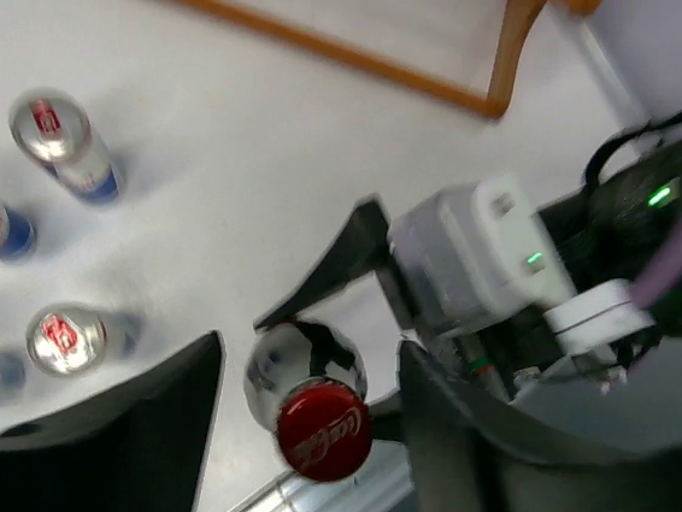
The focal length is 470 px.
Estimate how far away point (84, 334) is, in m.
0.335
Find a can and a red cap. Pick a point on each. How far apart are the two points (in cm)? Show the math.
Can: pixel (53, 131), depth ≈ 34.0 cm
Red cap: pixel (323, 422), depth ≈ 15.0 cm
Offset across the image ≈ 25.4 cm
Depth offset = 34.0 - 15.0 = 19.0 cm
Straight-line distance = √(offset across the image² + depth offset²) = √(25.4² + 19.0²) = 31.7 cm
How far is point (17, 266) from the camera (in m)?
0.447
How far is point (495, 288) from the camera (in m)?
0.132
